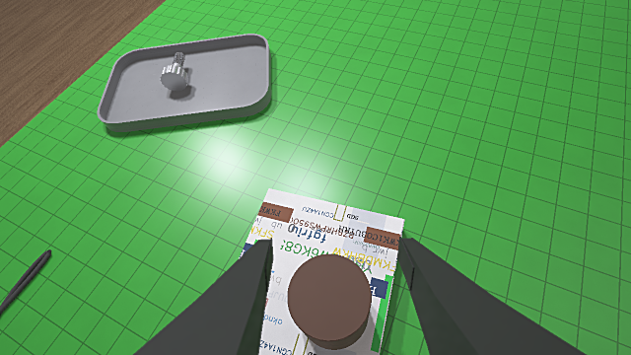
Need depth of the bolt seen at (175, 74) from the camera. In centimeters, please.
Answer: Roughly 49.7 cm.
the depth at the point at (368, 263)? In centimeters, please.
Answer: The point at (368, 263) sits about 33.2 cm away.
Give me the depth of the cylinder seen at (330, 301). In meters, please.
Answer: Its depth is about 0.253 m.
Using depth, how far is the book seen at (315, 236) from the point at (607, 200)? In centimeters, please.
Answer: It comes to 32.2 cm.
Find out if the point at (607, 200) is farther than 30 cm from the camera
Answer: yes
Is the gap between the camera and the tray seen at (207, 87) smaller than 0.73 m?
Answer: yes
